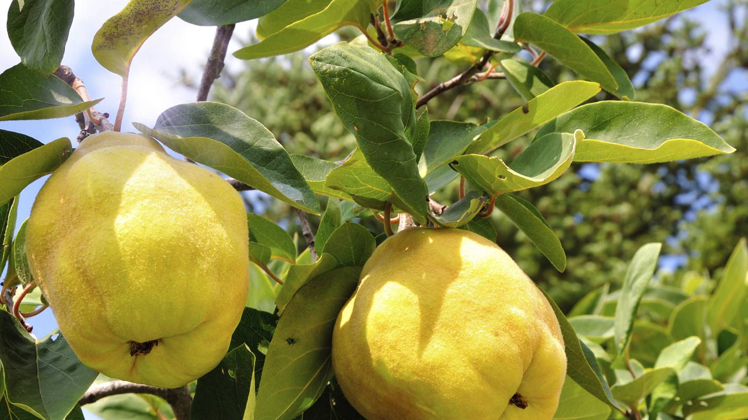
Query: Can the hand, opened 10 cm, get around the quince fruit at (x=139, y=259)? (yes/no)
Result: Yes.
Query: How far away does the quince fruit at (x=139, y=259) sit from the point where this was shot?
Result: Approx. 40.0 cm.
